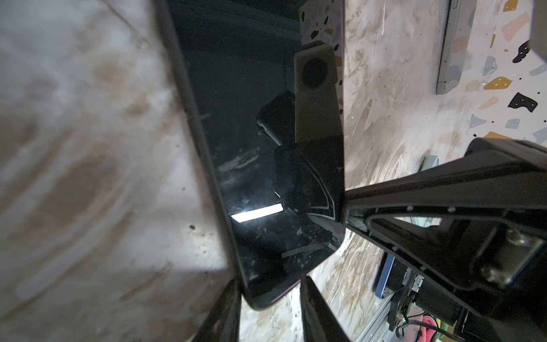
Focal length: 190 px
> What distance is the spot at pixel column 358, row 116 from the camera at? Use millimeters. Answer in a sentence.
The depth is 135 millimetres.
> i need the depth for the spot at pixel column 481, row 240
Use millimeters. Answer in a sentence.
I'd estimate 89 millimetres.
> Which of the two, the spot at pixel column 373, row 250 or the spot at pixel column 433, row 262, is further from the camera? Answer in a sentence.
The spot at pixel column 373, row 250 is the more distant one.
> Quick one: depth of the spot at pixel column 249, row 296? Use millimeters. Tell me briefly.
Around 97 millimetres.
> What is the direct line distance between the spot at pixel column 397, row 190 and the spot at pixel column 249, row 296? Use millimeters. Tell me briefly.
approx 94 millimetres
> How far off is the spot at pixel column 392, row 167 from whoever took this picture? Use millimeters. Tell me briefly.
Depth: 194 millimetres.
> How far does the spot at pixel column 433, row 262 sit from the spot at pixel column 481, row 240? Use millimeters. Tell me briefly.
Around 23 millimetres, point to point.
